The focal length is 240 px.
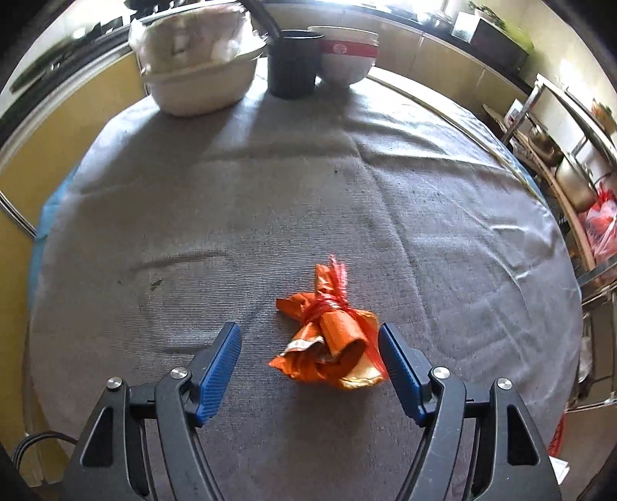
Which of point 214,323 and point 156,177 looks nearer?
point 214,323

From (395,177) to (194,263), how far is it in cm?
21.2

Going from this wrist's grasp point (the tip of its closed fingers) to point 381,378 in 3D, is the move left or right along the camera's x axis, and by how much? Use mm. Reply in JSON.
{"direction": "right", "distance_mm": 43}

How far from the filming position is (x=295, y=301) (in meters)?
0.147

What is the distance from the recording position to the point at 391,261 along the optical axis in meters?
0.187

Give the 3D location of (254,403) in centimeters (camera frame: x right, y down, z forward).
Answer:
(-3.5, 9.0, 13.3)

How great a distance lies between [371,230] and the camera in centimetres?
19.7

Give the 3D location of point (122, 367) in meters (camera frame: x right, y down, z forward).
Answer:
(-0.141, 0.077, 0.126)

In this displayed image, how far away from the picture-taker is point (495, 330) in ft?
0.556

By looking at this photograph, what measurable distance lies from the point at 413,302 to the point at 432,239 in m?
0.070

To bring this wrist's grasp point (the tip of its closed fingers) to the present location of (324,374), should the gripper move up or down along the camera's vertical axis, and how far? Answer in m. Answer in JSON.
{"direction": "down", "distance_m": 0.022}

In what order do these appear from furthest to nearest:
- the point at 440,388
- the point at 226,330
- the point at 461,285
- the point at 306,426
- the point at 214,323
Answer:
the point at 461,285
the point at 214,323
the point at 306,426
the point at 226,330
the point at 440,388

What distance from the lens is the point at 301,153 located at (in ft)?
0.753

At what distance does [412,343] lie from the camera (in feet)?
0.524

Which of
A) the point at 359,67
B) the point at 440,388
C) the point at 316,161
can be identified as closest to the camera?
the point at 440,388

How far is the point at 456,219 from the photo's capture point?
218 mm

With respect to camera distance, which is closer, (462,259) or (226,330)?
(226,330)

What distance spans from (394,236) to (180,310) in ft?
0.602

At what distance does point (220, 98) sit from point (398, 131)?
244mm

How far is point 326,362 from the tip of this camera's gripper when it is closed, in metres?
0.024

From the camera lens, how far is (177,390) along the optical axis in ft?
0.206

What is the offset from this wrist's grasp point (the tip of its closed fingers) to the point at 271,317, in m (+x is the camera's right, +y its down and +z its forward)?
(-0.025, 0.001, 0.028)

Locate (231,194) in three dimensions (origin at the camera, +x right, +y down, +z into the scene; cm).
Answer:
(-6.9, -6.3, 19.8)

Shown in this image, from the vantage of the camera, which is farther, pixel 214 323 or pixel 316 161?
pixel 316 161

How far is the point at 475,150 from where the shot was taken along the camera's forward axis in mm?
298

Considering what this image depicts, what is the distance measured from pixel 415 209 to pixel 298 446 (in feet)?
0.748

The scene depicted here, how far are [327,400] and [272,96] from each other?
375 mm
